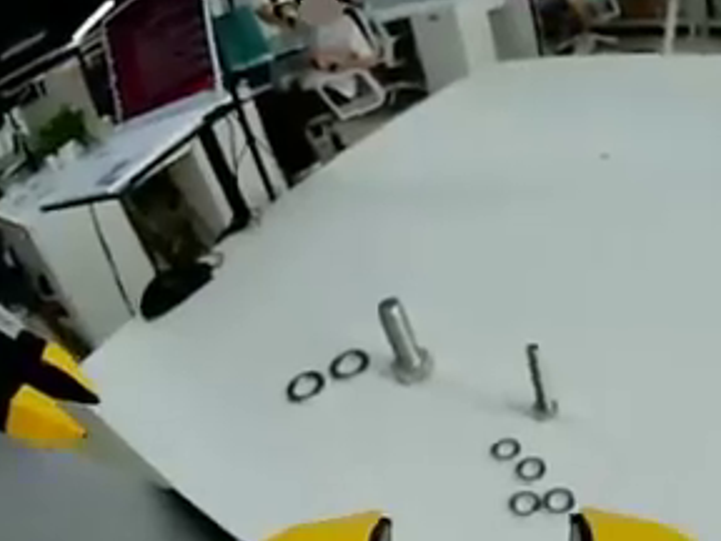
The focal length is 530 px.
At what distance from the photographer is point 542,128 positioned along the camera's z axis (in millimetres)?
751

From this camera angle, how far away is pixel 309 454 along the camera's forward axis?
0.37 meters

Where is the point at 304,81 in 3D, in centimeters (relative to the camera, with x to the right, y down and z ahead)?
(-32.3, -99.7, 269.2)

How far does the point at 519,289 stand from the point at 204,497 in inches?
12.32

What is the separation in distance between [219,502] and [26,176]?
12.838 ft

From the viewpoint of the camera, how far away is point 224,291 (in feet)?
2.10

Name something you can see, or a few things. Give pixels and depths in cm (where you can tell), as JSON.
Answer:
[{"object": "thin stud", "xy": [536, 381], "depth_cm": 30.8}, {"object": "thick stud", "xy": [404, 339], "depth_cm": 38.2}, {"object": "black rings", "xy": [304, 386]}, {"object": "small washers", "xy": [529, 469], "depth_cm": 29.3}]

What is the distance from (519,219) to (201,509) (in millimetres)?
420

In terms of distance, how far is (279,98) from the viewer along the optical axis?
281.4 centimetres

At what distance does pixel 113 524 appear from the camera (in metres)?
0.37

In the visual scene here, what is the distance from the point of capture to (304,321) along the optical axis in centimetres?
51.9

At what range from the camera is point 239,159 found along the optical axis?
8.906ft

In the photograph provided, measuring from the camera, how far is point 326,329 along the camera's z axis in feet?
1.62

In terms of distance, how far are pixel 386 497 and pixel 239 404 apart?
18.2 cm

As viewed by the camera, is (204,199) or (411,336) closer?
(411,336)

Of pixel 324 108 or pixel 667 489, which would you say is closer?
pixel 667 489

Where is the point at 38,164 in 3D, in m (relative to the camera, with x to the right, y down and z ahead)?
(-2.352, -0.756, 3.261)

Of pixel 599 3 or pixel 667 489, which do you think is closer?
pixel 667 489
